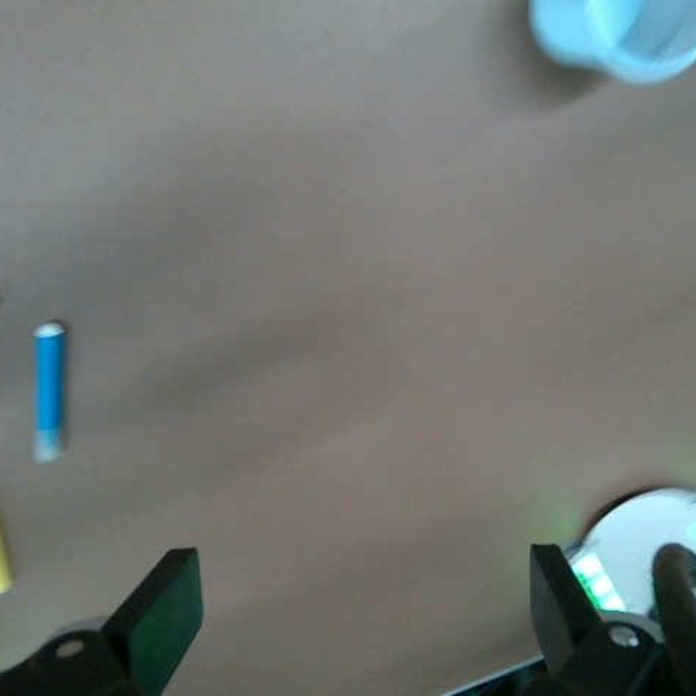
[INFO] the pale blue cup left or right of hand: Right
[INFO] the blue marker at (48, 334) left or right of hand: Left
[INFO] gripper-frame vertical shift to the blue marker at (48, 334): Up 4.0 cm
